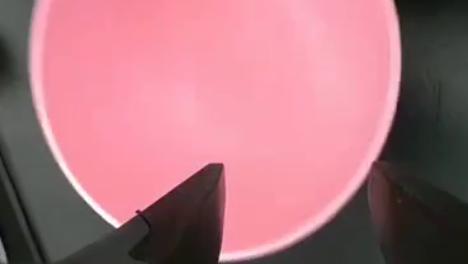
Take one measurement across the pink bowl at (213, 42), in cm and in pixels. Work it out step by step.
Physical span ≈ 15.3 cm
Edge pixels: (31, 69), (400, 69)
Span in pixels = 400 - 31 = 369 px
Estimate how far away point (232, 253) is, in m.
0.15
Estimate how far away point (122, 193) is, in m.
0.18
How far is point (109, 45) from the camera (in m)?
0.20
